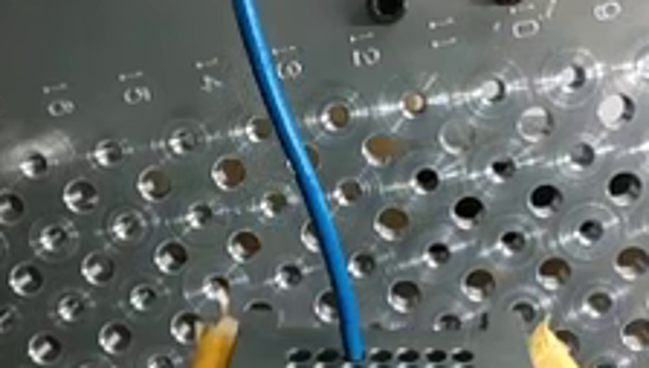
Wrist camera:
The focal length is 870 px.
What depth does the camera see the spot at 163,210 at? Don't use digits. Answer: twenty-three centimetres
What is the distance between the camera and the spot at 82,128? Don't use digits. Answer: twenty-three centimetres
Straight-line distance, the spot at 163,210 to the spot at 73,134? Don't use digits. Answer: three centimetres
For this image, determine the depth of the spot at 586,294. Don't use digits. Answer: twenty-three centimetres
I want to know how far the spot at 10,346 is from the camera. Don't use digits. Answer: twenty-four centimetres
does the spot at 120,227 sit further than 36 centimetres away from the lens
(yes/no) Answer: no
Calculate the distance from the spot at 120,227 to the spot at 398,314. Don't use digits. Answer: eight centimetres
